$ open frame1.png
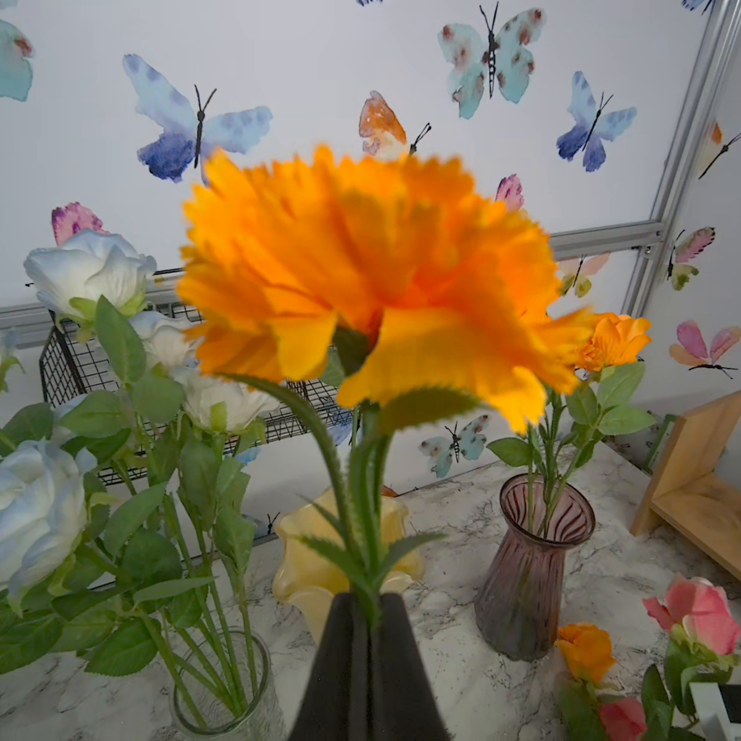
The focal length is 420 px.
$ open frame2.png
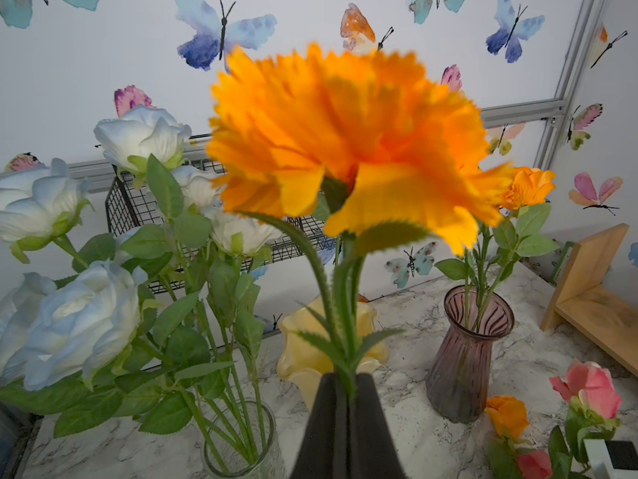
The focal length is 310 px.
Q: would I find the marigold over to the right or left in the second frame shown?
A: right
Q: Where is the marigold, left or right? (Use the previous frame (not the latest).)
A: right
